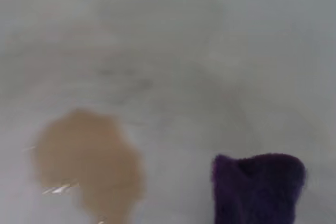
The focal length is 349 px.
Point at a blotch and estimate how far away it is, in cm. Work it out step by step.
Pixel: (88, 169)
Edge pixels: (43, 129), (141, 195)
Apparent size = sqrt((141 - 43)**2 + (195 - 129)**2) = 118 px
Physical size ~ 8.5 cm
Depth = focal length * physical size / apparent size = 349 * 8.5 / 118 = 25.1 cm
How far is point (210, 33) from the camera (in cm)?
29.2
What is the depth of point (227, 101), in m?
0.267
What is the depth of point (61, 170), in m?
0.242
